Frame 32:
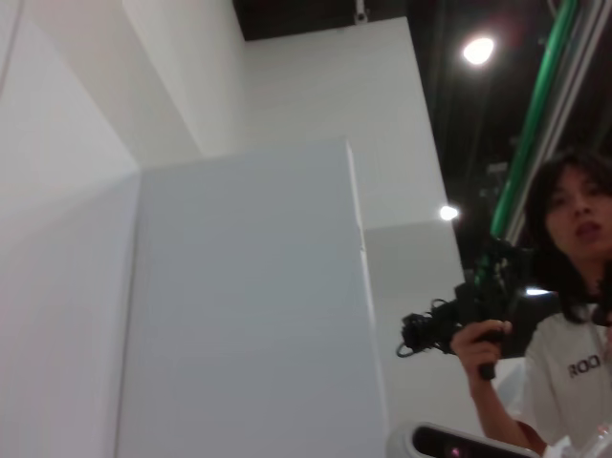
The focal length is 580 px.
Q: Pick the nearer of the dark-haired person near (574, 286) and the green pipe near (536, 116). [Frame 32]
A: dark-haired person
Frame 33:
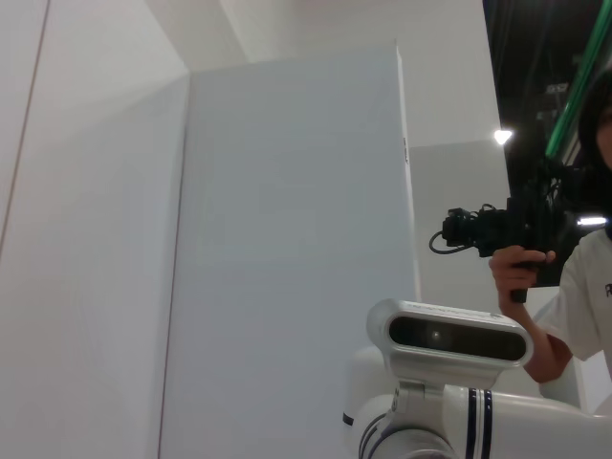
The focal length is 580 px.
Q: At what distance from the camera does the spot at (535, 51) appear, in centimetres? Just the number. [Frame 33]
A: 439
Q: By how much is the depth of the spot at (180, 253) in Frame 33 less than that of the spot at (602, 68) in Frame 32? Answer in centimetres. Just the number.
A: 225
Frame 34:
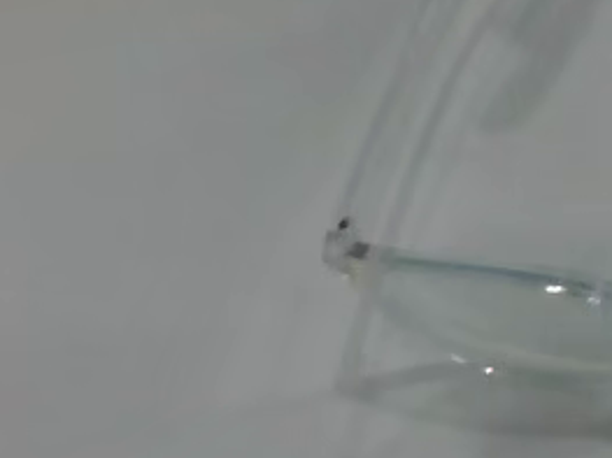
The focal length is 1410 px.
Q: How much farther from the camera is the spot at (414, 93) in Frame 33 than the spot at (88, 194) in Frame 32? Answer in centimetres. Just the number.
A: 138
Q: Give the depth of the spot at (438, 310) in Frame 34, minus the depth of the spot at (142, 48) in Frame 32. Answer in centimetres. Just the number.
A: -88
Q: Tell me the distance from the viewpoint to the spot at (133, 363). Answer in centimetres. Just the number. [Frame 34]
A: 35
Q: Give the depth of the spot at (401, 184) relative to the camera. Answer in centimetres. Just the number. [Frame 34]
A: 35
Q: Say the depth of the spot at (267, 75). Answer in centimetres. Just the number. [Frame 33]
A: 105
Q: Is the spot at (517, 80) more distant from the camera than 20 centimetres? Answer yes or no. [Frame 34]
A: Yes.
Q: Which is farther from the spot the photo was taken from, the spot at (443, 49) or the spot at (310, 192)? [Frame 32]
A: spot at (443, 49)
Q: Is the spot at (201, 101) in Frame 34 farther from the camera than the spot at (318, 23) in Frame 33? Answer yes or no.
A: No.
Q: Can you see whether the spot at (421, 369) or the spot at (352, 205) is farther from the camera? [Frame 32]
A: spot at (421, 369)
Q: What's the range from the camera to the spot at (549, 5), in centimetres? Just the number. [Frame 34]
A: 36
